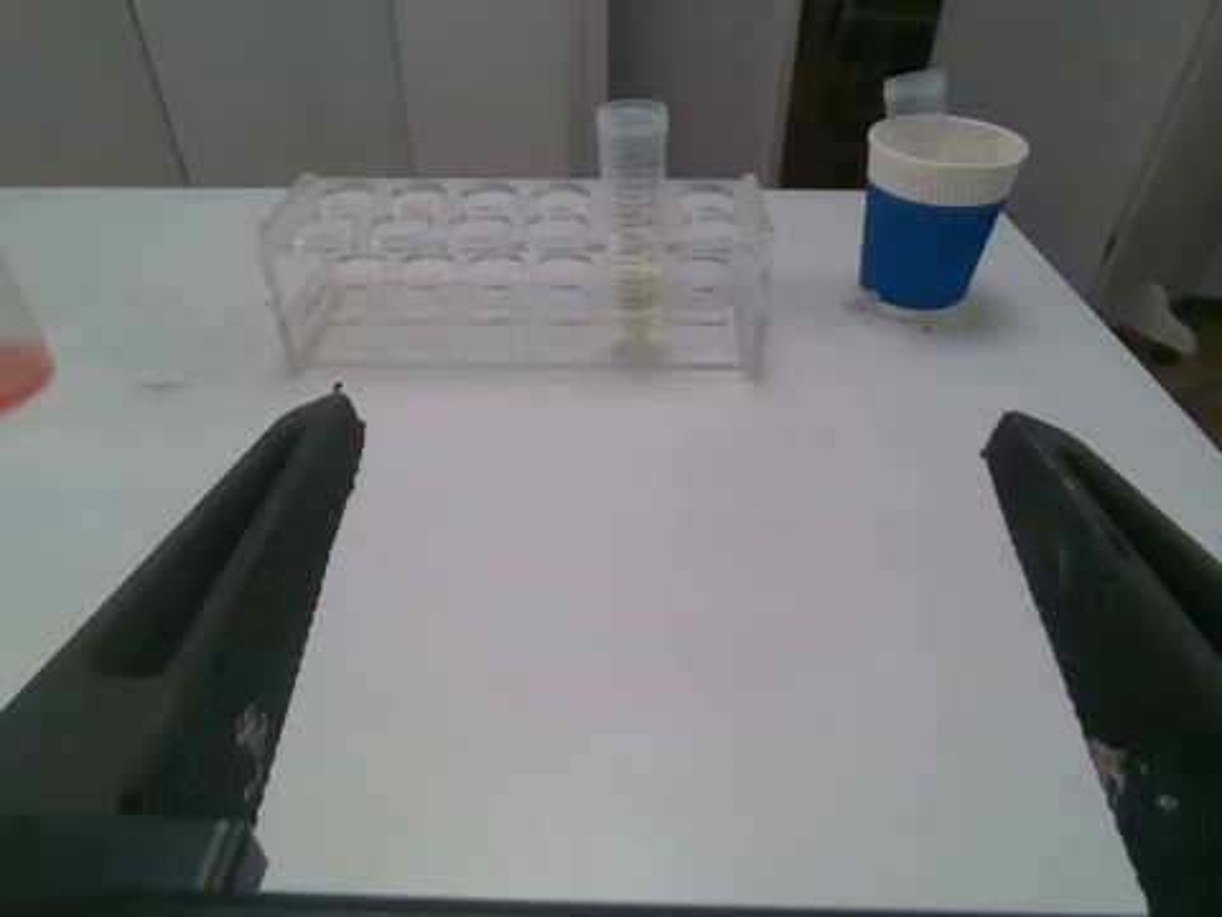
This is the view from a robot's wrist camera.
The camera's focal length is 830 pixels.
Q1. How long does the blue-and-white paper cup at pixel 935,199 measure from end to end?
A1. Approximately 10.2 centimeters

Q2. open gripper how much for the blue-and-white paper cup at pixel 935,199?
A2. Approximately 6.3 centimeters

Q3. Where along the depth axis is the blue-and-white paper cup at pixel 935,199, counting from the camera?
A3. Approximately 40.8 centimeters

